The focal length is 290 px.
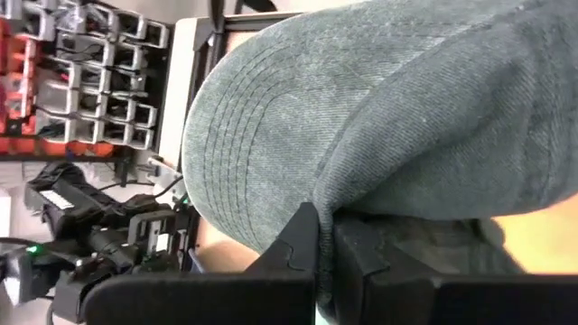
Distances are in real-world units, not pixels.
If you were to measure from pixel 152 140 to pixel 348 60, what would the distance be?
221.9 centimetres

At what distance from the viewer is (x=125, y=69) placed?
72.98 inches

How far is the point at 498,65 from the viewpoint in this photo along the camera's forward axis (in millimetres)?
84

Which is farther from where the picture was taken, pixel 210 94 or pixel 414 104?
pixel 210 94

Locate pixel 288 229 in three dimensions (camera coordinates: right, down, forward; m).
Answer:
(0.000, 0.018, 0.080)

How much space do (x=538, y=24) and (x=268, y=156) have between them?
94mm

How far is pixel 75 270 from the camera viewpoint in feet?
1.052

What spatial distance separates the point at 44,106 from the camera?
1.651 metres

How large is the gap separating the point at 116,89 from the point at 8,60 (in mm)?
497

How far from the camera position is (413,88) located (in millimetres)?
86

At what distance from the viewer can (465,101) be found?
0.275ft

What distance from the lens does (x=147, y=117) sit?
6.716 ft

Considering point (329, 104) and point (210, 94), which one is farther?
point (210, 94)

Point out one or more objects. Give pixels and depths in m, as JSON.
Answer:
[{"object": "stitched brim", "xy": [257, 127], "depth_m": 0.111}]

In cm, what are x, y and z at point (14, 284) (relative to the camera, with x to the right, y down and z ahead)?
(-30.2, 13.2, 31.8)

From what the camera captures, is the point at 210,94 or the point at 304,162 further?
the point at 210,94

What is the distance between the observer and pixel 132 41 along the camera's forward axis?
1.844 meters

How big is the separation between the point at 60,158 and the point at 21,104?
2.009ft
